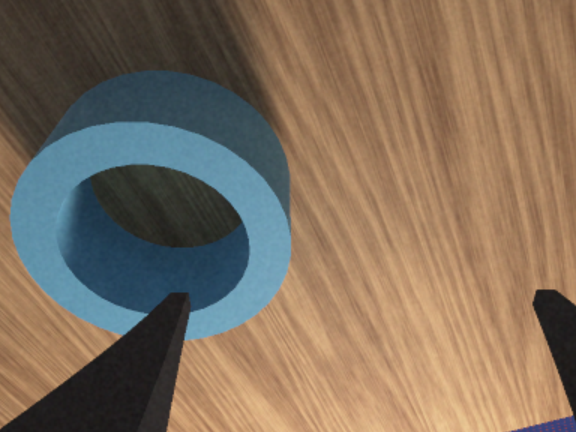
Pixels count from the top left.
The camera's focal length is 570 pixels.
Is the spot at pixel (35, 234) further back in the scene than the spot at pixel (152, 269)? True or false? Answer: false
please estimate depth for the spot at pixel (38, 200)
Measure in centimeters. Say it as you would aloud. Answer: twenty-two centimetres
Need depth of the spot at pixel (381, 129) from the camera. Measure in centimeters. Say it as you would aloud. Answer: twenty-six centimetres
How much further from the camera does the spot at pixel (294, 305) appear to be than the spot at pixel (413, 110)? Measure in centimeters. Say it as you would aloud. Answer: seven centimetres
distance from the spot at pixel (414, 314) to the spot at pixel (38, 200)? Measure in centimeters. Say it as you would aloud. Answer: twenty centimetres
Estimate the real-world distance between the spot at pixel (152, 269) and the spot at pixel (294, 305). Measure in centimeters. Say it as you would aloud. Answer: eight centimetres
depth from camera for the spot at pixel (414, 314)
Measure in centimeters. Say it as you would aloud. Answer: thirty-two centimetres
